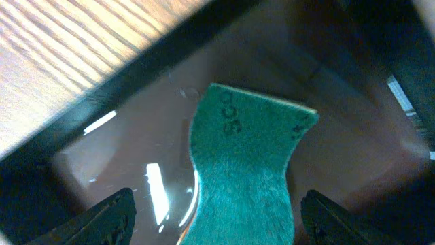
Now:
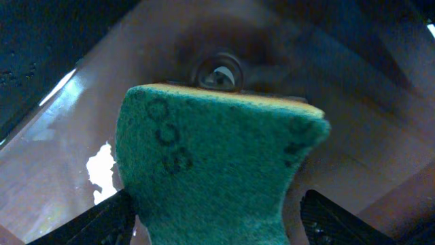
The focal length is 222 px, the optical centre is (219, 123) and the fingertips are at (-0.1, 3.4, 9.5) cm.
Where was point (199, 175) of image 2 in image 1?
[243, 137]
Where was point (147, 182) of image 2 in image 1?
[209, 141]
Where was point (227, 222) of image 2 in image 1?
[254, 170]
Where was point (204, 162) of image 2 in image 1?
[247, 130]
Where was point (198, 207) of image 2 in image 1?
[239, 156]
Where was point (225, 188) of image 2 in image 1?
[257, 147]
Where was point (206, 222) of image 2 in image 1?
[242, 167]
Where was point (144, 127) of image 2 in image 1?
[216, 106]
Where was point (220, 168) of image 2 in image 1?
[256, 134]
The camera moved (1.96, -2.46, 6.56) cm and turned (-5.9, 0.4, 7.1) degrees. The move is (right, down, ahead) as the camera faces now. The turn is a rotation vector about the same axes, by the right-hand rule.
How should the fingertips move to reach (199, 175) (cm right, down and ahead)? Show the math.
Match in image 1: (243, 137)
Lens distortion: small
Without the rotation = (243, 137) rotated by (5.9, -0.4, -7.1) degrees = (242, 111)
Shift in y = 111 - 175 = -64 px
Pixels from centre = 111 - 123 = -12 px
Depth = (focal length * move down - pixels from centre * move ahead) / shift = (222 * (-2.46) - (-12) * 6.56) / (-64) = (-546.12 - (-78.72)) / (-64) = -467.4 / (-64) = 7.3 cm
Right of the camera = (x - centre x) * depth / focal length = (199 - 219) * 7.3 / 222 = -0.7 cm
Down from the camera = (y - centre y) * depth / focal length = (175 - 123) * 7.3 / 222 = 1.7 cm
From the fingertips = (right, down, depth) - fingertips = (-0.7, 1.7, 7.3) - (-0.1, 3.4, 9.5) = (-0.6, -1.7, -2.2) cm
Between the fingers? no
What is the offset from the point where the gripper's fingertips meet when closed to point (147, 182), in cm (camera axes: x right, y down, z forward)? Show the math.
Match in image 1: (209, 141)
Lens distortion: small
Without the rotation = (209, 141) rotated by (5.9, -0.4, -7.1) degrees = (208, 119)
Shift in y = 119 - 182 = -63 px
Pixels from centre = 119 - 123 = -4 px
Depth = (focal length * move down - pixels from centre * move ahead) / shift = (222 * (-2.46) - (-4) * 6.56) / (-63) = (-546.12 - (-26.24)) / (-63) = -519.88 / (-63) = 8.3 cm
Right of the camera = (x - centre x) * depth / focal length = (147 - 219) * 8.3 / 222 = -2.7 cm
Down from the camera = (y - centre y) * depth / focal length = (182 - 123) * 8.3 / 222 = 2.2 cm
From the fingertips = (right, down, depth) - fingertips = (-2.7, 2.2, 8.3) - (-0.1, 3.4, 9.5) = (-2.6, -1.2, -1.2) cm
Between the fingers? maybe
